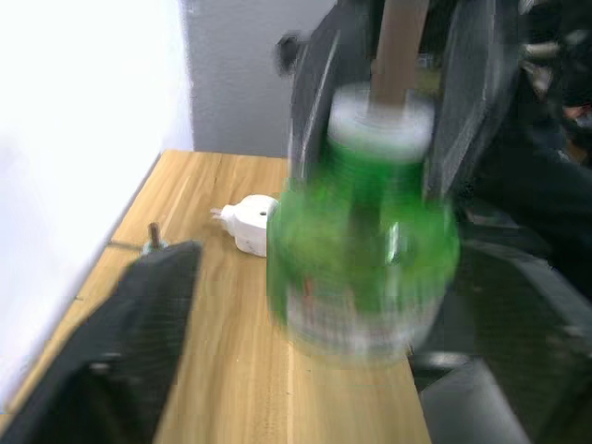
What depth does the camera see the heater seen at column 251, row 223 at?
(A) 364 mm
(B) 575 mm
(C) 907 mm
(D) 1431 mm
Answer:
A
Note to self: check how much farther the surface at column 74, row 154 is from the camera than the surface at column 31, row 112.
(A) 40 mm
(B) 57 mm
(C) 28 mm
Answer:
B
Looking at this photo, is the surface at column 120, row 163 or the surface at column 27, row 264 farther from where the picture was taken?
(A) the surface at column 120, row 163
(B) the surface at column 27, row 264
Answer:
A
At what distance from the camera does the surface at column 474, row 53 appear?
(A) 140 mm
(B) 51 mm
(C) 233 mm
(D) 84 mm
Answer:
D
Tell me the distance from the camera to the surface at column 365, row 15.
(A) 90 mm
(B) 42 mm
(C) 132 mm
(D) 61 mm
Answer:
A
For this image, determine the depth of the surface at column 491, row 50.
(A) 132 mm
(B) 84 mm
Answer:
B
